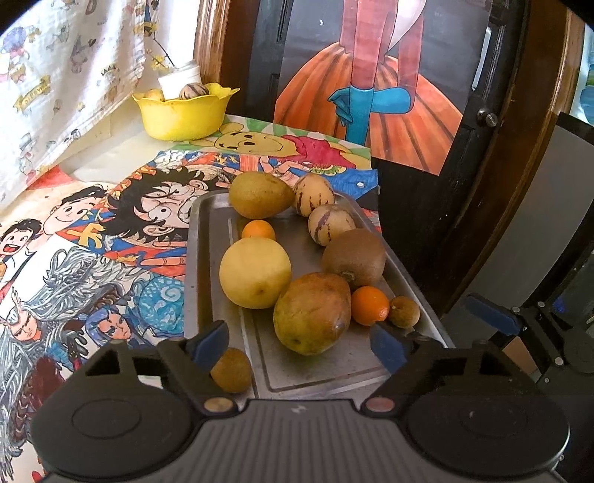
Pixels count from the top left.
Figure out whether the yellow bowl at (184, 115) or the yellow round fruit at (254, 273) is nearer the camera. the yellow round fruit
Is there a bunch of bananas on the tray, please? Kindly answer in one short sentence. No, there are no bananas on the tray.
Who is nearer to the camera, the kiwi at (355, 256) or the mango at (312, 314)? the mango
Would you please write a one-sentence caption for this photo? A robot gripper reaches toward a metal tray of assorted fruit on a surface covered with colourful cartoon prints.
Tell me if the longan at (231, 370) is nearer to the camera than 7 cm. Return a boolean. false
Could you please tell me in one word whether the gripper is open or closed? Open
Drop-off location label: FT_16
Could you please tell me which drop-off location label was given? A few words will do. Label FT_16
